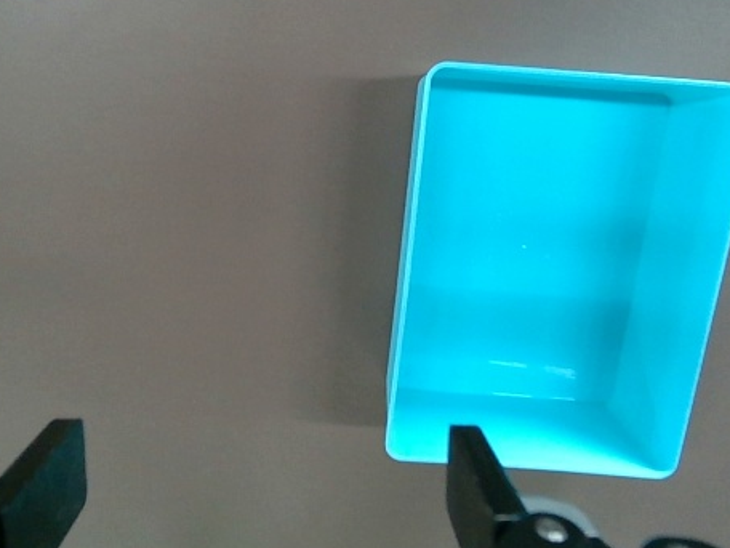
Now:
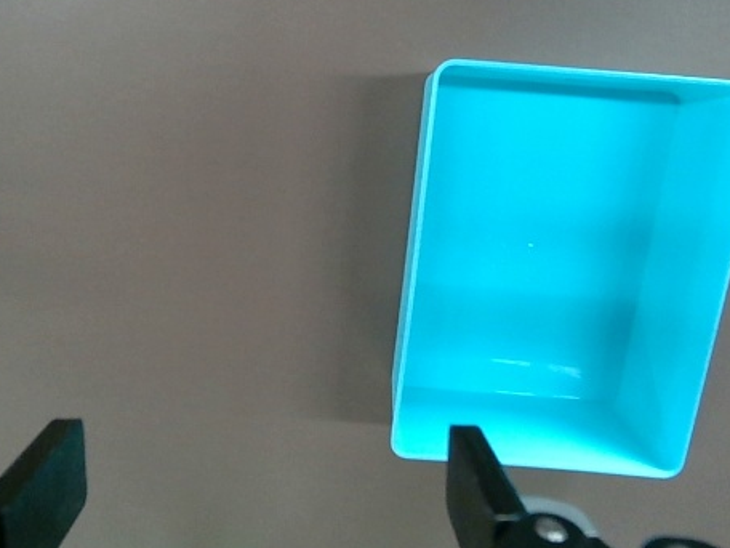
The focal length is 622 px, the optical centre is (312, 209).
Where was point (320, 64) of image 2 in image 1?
[314, 67]
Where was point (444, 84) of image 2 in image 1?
[436, 86]
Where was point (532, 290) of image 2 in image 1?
[526, 292]
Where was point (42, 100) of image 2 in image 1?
[35, 103]
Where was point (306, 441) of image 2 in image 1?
[301, 444]
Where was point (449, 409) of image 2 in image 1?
[443, 411]
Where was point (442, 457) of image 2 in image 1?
[439, 458]
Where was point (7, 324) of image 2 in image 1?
[0, 328]
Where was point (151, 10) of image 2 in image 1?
[144, 13]
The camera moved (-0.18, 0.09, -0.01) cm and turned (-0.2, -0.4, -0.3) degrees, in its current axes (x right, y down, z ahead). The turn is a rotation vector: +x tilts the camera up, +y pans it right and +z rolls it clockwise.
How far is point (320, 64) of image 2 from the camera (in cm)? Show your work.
In image 1: (314, 67)
Lens distortion: small
Without the rotation = (314, 67) rotated by (0.2, 0.4, 0.3) degrees = (319, 65)
Disparity in x = 319 − 320 = -1 px, too small to triangulate
Estimated depth ≈ 53.7 cm
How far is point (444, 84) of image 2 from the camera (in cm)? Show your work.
In image 1: (436, 86)
Lens distortion: small
Without the rotation = (436, 86) rotated by (0.2, 0.4, 0.3) degrees = (441, 84)
Disparity in x = 441 − 444 = -3 px, too small to triangulate
Estimated depth ≈ 53.6 cm
